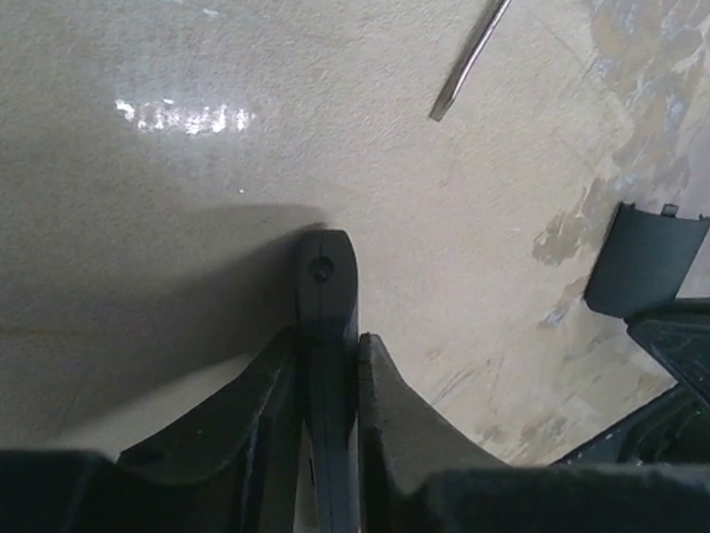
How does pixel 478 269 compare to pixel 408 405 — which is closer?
pixel 408 405

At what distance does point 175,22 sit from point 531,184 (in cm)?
13.5

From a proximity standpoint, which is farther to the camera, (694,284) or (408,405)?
(694,284)

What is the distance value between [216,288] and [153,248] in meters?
0.02

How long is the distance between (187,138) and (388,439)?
2.71 inches

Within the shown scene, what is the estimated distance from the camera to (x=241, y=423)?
86mm

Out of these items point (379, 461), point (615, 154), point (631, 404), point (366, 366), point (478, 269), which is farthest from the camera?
point (631, 404)

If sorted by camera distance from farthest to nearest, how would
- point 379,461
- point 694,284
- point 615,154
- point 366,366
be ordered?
point 694,284, point 615,154, point 366,366, point 379,461

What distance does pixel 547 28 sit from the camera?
0.526 feet

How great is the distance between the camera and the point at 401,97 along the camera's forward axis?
0.457ft

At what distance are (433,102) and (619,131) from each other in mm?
107

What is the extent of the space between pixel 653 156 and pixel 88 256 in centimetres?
23.2

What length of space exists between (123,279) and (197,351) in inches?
1.18

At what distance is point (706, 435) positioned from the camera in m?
0.50

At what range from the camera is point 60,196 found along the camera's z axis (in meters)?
0.10

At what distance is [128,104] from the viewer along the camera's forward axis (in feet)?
0.33

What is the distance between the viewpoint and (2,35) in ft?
0.28

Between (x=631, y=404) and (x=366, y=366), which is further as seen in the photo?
(x=631, y=404)

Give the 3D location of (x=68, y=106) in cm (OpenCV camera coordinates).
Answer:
(-4.8, -2.7, 9.5)

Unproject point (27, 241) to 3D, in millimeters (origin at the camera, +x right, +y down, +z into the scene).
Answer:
(-59, -4, 102)

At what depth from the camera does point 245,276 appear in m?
0.14

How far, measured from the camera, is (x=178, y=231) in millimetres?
120

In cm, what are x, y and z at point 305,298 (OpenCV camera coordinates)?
(-1.1, 0.7, 12.9)
